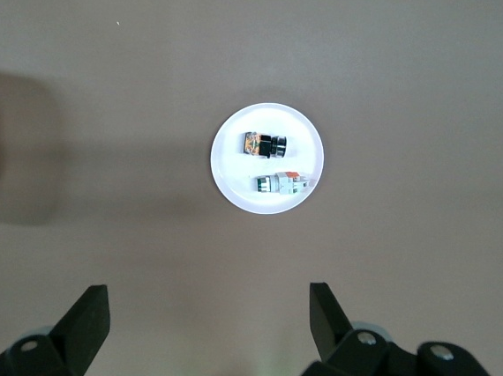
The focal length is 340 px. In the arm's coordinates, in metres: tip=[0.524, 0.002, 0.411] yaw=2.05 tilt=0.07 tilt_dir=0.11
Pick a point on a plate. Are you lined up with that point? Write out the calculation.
Plate: at (236, 169)
Going straight down, the gripper lands at: (228, 158)
Error right in the picture ~ 0.012 m
Error up in the picture ~ -0.020 m
Picture right, in the arm's axes = (cos(yaw), sin(yaw)) = (cos(2.05), sin(2.05)) = (-0.461, 0.887)
Picture up, in the arm's axes = (-sin(yaw), cos(yaw)) = (-0.887, -0.461)
Move = error right * picture right + error up * picture up = 0.012 * (-0.461, 0.887) + (-0.020) * (-0.887, -0.461) = (0.012, 0.020) m
Goal = tip + move = (0.524, 0.002) + (0.012, 0.020) = (0.536, 0.022) m
Length of the move = sqrt(0.012**2 + 0.020**2) = 0.023 m
Lined up (within 0.02 m)? 0.023 >= 0.02, so no
